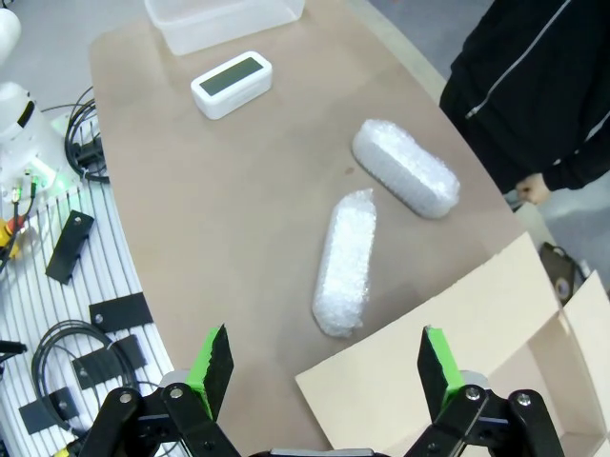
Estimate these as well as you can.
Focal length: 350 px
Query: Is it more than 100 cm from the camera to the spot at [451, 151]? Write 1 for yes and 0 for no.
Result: 0
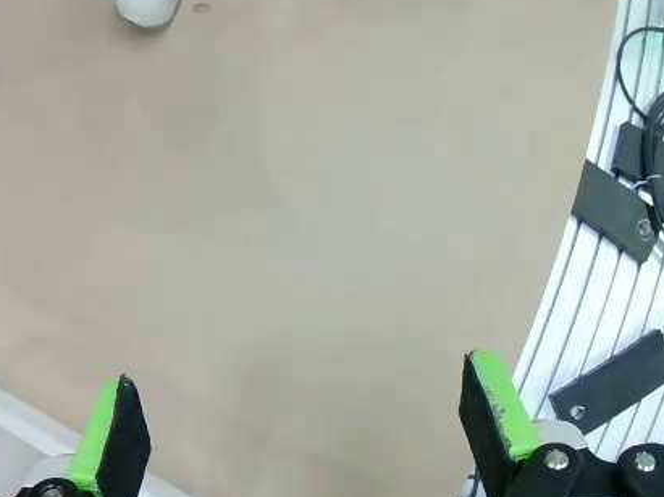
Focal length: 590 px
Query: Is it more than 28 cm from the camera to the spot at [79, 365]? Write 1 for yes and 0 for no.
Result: 1
